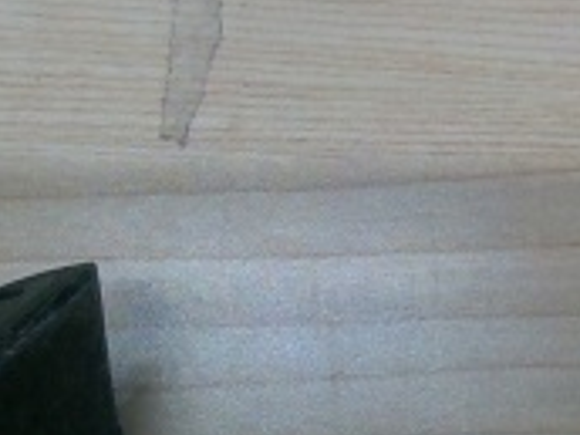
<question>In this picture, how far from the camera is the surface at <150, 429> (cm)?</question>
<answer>From where the picture was taken, the surface at <150, 429> is about 10.0 cm away.</answer>
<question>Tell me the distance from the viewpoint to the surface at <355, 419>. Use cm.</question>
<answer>The distance between the lens and the surface at <355, 419> is 9.7 cm.</answer>
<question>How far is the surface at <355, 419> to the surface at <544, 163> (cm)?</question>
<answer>The direct distance between the surface at <355, 419> and the surface at <544, 163> works out to 5.1 cm.</answer>
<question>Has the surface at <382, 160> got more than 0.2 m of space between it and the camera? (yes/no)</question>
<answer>no</answer>
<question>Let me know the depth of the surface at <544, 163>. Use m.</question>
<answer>The surface at <544, 163> lies at roughly 0.113 m from the camera.</answer>
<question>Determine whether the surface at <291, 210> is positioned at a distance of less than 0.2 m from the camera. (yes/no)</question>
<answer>yes</answer>
